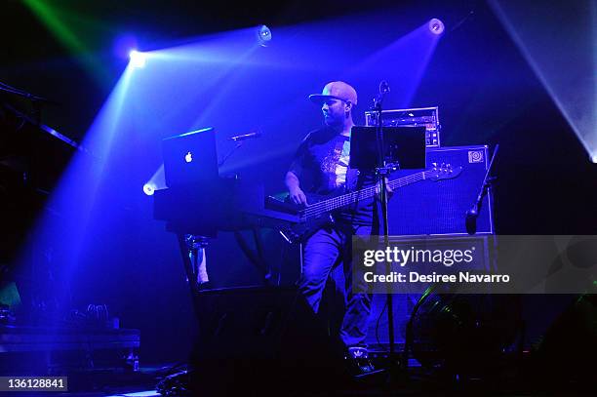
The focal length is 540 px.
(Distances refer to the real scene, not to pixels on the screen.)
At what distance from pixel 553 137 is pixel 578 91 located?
1.64 feet

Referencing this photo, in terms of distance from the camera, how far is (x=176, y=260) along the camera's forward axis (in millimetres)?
5922

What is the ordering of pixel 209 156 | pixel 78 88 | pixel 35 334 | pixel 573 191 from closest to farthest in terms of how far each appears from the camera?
pixel 209 156 → pixel 35 334 → pixel 573 191 → pixel 78 88

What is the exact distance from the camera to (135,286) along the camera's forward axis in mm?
5832

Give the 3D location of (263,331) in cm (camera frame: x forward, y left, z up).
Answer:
(272, 17, -66)

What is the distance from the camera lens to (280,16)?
19.4ft

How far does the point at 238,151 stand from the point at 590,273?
3692mm

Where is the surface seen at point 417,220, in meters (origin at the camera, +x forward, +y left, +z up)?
(4.59, -1.01, -0.19)

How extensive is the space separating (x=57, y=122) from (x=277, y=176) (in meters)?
2.59

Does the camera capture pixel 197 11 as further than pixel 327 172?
Yes

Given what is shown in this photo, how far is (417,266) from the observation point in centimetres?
451

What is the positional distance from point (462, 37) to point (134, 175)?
388 centimetres

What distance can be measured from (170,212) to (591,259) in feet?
13.0

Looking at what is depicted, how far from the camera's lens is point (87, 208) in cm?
554

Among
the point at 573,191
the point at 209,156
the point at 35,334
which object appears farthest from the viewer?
the point at 573,191

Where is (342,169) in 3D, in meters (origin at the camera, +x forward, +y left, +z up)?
(4.26, -0.35, 0.23)

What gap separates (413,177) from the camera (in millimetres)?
4559

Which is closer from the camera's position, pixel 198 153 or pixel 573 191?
pixel 198 153

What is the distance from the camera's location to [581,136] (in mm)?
5203

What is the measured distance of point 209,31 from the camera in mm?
6043

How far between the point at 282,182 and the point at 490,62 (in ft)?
8.30

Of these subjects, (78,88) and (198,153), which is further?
(78,88)

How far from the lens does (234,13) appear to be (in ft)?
19.1
